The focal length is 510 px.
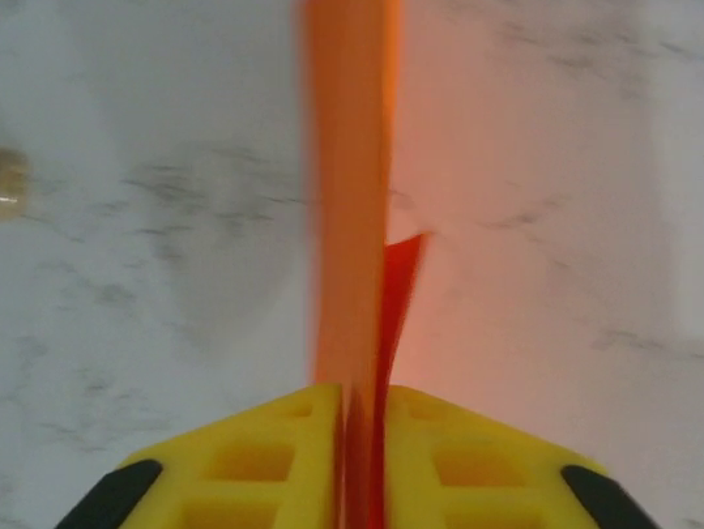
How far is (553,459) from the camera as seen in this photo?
0.07m

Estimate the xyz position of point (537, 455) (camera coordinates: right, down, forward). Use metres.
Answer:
(0.024, 0.024, 0.066)

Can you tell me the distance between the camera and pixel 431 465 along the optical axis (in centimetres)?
6.4

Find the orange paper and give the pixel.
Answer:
[355, 176]

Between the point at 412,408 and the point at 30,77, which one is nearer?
the point at 412,408

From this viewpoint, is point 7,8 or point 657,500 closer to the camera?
point 657,500

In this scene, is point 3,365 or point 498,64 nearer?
point 498,64

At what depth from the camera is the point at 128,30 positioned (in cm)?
22.5

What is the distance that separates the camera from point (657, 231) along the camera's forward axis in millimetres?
129

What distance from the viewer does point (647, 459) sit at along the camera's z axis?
0.13 metres

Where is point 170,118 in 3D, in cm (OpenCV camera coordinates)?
(-7.6, -6.1, 21.1)

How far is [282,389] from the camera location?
0.18 meters

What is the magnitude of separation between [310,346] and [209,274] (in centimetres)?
5.2

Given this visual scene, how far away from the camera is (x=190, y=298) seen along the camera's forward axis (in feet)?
0.67

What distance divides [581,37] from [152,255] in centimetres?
17.6

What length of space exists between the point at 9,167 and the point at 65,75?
0.05 metres

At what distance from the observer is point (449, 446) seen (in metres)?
0.07

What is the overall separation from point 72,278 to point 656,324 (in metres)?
0.23
